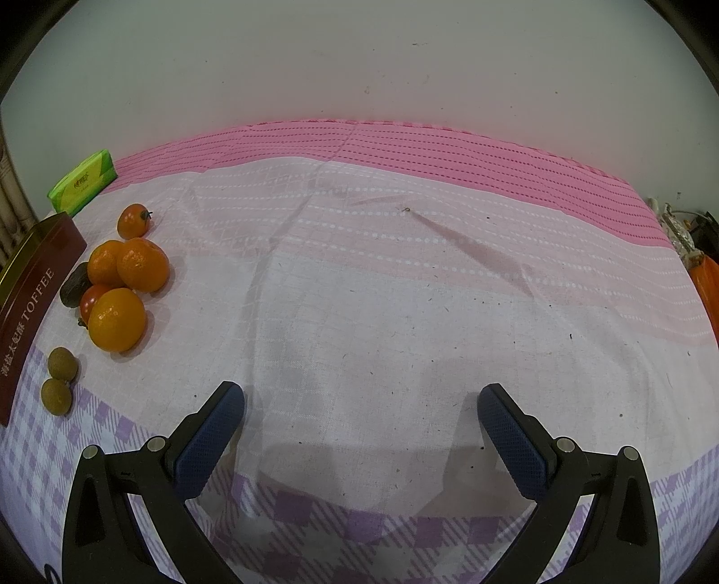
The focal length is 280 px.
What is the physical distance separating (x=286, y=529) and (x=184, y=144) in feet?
1.595

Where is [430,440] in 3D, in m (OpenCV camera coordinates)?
(0.029, 0.055, 0.099)

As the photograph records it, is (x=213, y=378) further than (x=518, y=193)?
No

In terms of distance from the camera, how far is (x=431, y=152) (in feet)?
0.837

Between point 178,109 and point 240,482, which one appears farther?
point 178,109

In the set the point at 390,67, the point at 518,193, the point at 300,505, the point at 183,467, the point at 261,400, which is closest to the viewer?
the point at 183,467

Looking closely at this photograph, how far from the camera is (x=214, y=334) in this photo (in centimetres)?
12.9

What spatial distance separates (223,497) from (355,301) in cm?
11.1

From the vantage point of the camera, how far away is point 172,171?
0.873ft

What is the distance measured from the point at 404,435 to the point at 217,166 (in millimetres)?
308

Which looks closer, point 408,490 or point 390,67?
point 408,490

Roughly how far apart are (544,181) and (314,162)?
249mm

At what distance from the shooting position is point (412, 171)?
229 mm

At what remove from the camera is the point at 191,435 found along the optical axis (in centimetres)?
6.7

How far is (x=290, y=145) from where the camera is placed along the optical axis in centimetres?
27.1

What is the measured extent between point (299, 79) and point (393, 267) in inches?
12.68

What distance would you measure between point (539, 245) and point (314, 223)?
0.536 feet

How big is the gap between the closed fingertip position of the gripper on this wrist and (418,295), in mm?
52

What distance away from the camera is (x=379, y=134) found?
0.283m

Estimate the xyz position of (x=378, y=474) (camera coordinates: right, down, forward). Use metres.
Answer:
(0.007, 0.065, 0.092)

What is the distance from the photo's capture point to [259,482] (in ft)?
0.287

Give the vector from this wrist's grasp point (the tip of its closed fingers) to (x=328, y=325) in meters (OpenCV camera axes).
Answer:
(-0.015, -0.026, 0.001)

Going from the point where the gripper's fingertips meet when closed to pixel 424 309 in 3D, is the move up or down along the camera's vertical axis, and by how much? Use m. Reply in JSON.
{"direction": "up", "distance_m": 0.034}

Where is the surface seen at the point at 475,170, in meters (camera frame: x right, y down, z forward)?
(0.115, -0.133, 0.237)

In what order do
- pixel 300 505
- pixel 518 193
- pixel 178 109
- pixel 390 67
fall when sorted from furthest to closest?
pixel 178 109
pixel 390 67
pixel 518 193
pixel 300 505

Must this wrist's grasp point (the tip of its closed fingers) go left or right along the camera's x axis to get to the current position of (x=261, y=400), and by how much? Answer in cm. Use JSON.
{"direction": "left", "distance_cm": 4.3}

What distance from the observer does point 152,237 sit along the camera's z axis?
0.182 metres
